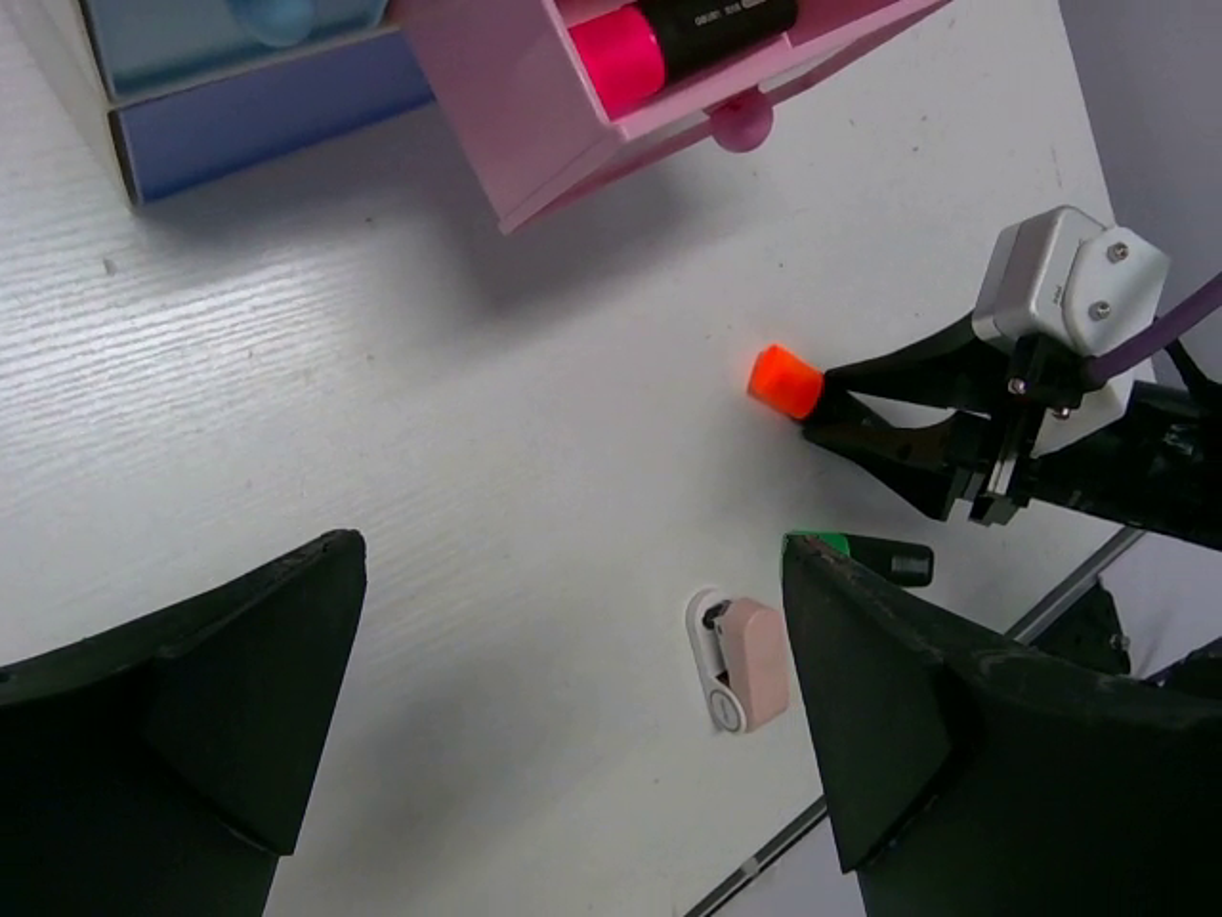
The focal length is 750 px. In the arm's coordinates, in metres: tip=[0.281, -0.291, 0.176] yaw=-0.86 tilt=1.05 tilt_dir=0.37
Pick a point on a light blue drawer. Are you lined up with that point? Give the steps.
Light blue drawer: at (155, 42)
Where the gripper would land, going straight down: (377, 534)
Error right in the picture ~ -0.077 m
Error up in the picture ~ 0.115 m
Picture right, in the arm's axes = (cos(yaw), sin(yaw)) = (cos(-0.86), sin(-0.86)) = (0.652, -0.758)
Picture up, in the arm's axes = (-sin(yaw), cos(yaw)) = (0.758, 0.652)
Move = error right * picture right + error up * picture up = -0.077 * (0.652, -0.758) + 0.115 * (0.758, 0.652) = (0.037, 0.133) m
Target = tip + move = (0.281, -0.291) + (0.037, 0.133) = (0.318, -0.158) m
Distance to move = sqrt(0.037**2 + 0.133**2) = 0.138 m
Lined up (within 0.02 m)? 0.138 >= 0.02, so no
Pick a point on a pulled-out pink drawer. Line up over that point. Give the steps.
Pulled-out pink drawer: at (510, 85)
Where the gripper would land, going straight down: (377, 534)
Error right in the picture ~ 0.001 m
Error up in the picture ~ 0.114 m
Picture right, in the arm's axes = (cos(yaw), sin(yaw)) = (cos(-0.86), sin(-0.86)) = (0.652, -0.758)
Picture up, in the arm's axes = (-sin(yaw), cos(yaw)) = (0.758, 0.652)
Move = error right * picture right + error up * picture up = 0.001 * (0.652, -0.758) + 0.114 * (0.758, 0.652) = (0.087, 0.074) m
Target = tip + move = (0.281, -0.291) + (0.087, 0.074) = (0.368, -0.217) m
Distance to move = sqrt(0.087**2 + 0.074**2) = 0.114 m
Lined up already (within 0.02 m)? 0.114 >= 0.02, so no
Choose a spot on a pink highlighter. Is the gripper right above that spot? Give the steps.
Pink highlighter: at (638, 48)
Where the gripper would land, going straight down: (377, 534)
Error right in the picture ~ 0.050 m
Error up in the picture ~ 0.150 m
Picture right, in the arm's axes = (cos(yaw), sin(yaw)) = (cos(-0.86), sin(-0.86)) = (0.652, -0.758)
Picture up, in the arm's axes = (-sin(yaw), cos(yaw)) = (0.758, 0.652)
Move = error right * picture right + error up * picture up = 0.050 * (0.652, -0.758) + 0.150 * (0.758, 0.652) = (0.146, 0.060) m
Target = tip + move = (0.281, -0.291) + (0.146, 0.060) = (0.427, -0.231) m
Distance to move = sqrt(0.146**2 + 0.060**2) = 0.158 m
Lined up (within 0.02 m)? 0.158 >= 0.02, so no
